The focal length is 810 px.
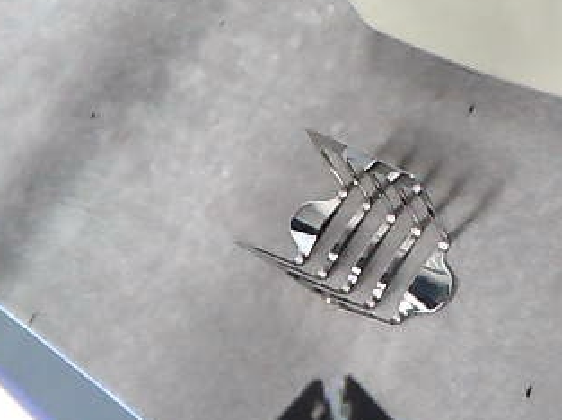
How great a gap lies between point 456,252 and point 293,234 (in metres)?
0.106

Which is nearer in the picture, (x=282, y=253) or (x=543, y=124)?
(x=543, y=124)

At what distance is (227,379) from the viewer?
474mm

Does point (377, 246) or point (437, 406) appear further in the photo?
point (377, 246)

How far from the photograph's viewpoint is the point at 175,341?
1.652 ft

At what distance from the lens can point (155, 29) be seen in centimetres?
63.1

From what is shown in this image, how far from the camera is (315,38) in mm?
544

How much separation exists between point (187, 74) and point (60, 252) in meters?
0.156

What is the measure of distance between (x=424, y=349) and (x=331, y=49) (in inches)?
8.52

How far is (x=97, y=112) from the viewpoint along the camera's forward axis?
24.64 inches

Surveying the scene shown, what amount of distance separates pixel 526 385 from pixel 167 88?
1.116ft

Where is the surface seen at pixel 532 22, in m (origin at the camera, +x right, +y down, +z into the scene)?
(0.111, -0.083, 0.357)

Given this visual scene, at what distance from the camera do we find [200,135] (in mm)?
562

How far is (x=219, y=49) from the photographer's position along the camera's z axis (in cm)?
58.6

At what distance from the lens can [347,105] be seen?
0.509 m

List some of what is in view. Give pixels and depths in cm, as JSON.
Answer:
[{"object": "rack", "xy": [361, 230], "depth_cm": 46.4}]

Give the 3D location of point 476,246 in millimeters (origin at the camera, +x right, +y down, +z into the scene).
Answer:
(105, 20, 426)

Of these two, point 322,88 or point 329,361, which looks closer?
point 329,361
